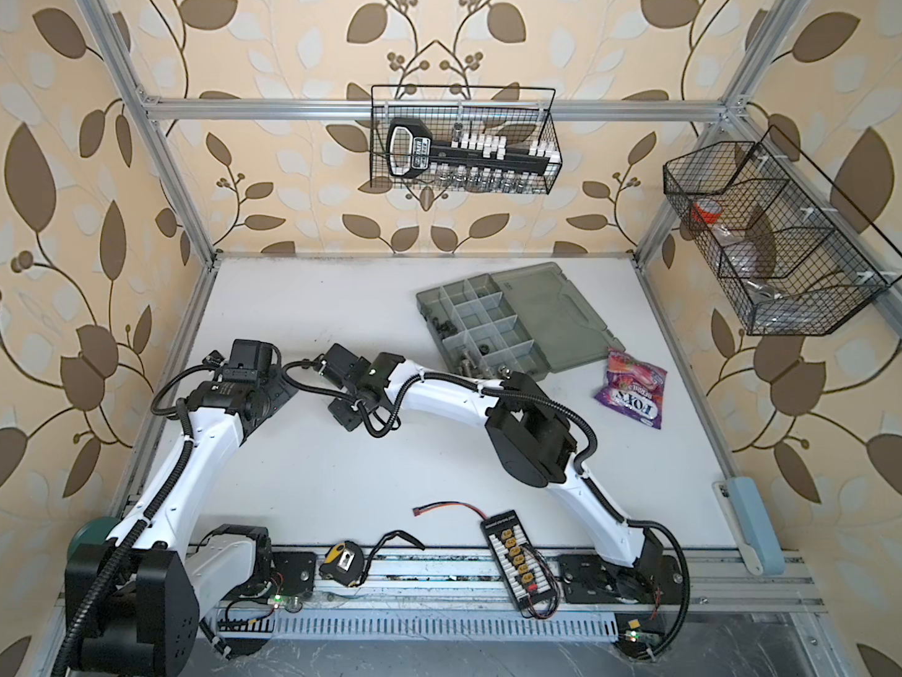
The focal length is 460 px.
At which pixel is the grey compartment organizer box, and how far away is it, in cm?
(534, 315), 109.8 cm
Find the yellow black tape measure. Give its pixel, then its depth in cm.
(343, 556), 74.9 cm
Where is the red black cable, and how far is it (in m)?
(422, 508), 0.826 m
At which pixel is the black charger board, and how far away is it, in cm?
(504, 532), 78.0 cm
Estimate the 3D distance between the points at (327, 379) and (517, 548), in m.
0.425
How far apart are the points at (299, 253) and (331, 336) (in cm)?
31.8
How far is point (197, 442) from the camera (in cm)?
51.7
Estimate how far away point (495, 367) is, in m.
1.000
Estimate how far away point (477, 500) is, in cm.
83.0
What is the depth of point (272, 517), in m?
0.829
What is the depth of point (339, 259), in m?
1.229
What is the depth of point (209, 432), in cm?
53.2
